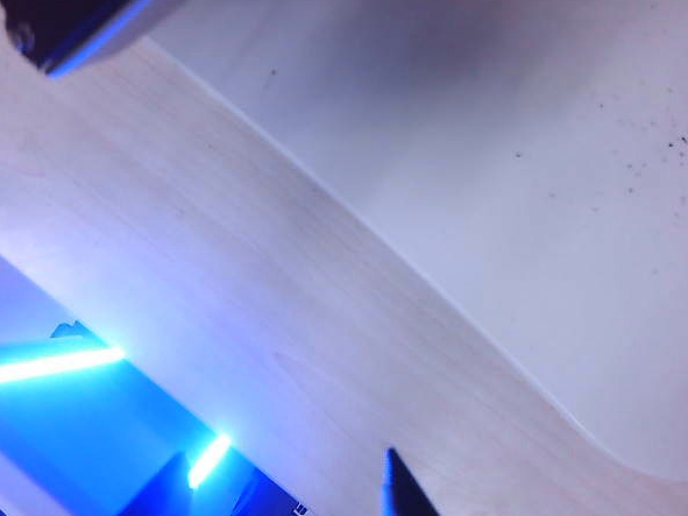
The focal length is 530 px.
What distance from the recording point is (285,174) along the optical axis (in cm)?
29.7

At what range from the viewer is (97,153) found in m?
0.312

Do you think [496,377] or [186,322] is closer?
[496,377]

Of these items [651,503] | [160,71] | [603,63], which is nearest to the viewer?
[603,63]

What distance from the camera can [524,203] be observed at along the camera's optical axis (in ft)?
0.733

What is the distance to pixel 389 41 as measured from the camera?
0.756 feet

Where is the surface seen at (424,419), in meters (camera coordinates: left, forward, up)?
(-0.044, 0.290, -0.088)

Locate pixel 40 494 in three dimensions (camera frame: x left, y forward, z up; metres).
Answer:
(0.174, 0.304, -0.135)

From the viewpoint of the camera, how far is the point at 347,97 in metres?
0.233

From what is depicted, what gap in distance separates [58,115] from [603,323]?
31.3cm

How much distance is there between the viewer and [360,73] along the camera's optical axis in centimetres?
23.2

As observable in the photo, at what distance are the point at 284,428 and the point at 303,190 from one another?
13.5 centimetres

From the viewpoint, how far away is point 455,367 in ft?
0.939

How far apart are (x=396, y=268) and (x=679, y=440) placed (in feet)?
0.480

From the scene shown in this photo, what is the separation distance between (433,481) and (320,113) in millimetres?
202

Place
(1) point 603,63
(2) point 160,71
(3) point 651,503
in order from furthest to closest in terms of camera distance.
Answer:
1. (2) point 160,71
2. (3) point 651,503
3. (1) point 603,63

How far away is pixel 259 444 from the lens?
0.303 m

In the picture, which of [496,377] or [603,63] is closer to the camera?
[603,63]

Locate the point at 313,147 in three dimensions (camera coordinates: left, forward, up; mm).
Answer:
(14, 236, 50)

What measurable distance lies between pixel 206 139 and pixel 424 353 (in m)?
0.172

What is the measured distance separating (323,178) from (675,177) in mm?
145

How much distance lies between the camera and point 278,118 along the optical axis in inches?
9.38
